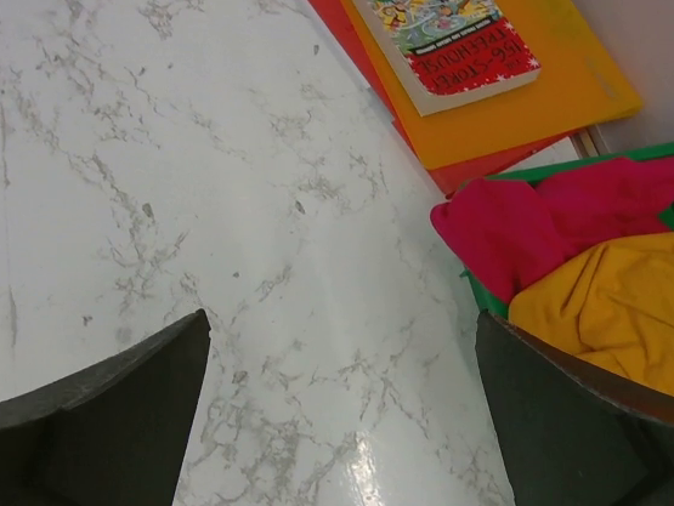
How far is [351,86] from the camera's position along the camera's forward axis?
0.465 metres

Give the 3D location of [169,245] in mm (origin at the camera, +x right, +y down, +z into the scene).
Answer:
(-139, -6, 396)

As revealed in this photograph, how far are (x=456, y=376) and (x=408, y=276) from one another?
91 millimetres

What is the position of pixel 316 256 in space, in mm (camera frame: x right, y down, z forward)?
(-17, 3, 403)

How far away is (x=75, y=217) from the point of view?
39.9cm

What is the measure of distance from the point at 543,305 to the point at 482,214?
3.06 inches

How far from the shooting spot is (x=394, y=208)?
42.4 centimetres

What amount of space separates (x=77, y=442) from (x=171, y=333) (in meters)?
0.049

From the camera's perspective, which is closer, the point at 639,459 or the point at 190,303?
the point at 639,459

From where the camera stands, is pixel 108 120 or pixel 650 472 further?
pixel 108 120

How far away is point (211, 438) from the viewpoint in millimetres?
349

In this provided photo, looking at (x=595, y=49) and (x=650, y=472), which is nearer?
(x=650, y=472)

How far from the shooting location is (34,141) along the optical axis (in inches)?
16.54

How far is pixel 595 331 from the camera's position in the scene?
34.1 centimetres

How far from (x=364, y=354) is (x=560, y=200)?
191mm

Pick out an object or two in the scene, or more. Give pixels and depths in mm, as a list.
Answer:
- crimson-pink t-shirt [531, 226]: 330 mm
- bright comic book [440, 21]: 458 mm
- mustard t-shirt [640, 307]: 327 mm

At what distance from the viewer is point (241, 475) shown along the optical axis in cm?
34.2

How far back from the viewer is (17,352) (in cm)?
35.9
